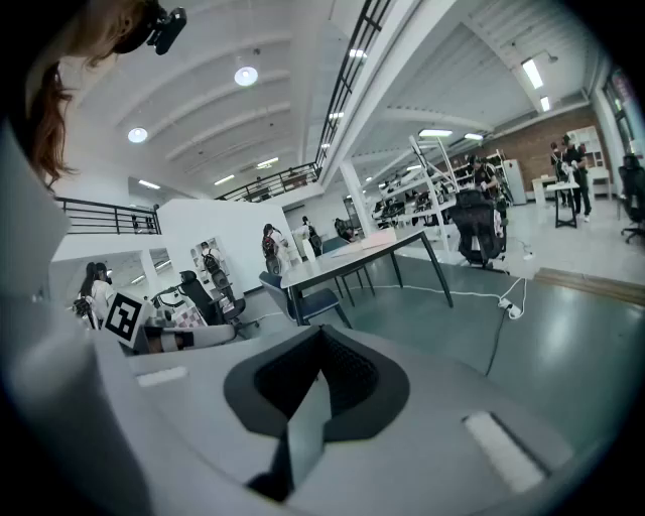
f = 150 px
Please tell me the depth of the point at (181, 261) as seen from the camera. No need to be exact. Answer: 3.6 m
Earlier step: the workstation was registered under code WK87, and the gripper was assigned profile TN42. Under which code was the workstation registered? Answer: WK87
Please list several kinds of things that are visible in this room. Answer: Tables, chairs, people, ceiling lights, railings, a power strip
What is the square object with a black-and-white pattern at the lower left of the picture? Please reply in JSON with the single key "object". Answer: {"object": "fiducial marker"}
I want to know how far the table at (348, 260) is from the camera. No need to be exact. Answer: 1.0 m
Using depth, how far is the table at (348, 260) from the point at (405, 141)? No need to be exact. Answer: 4.8 m
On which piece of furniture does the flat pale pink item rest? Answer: On the table
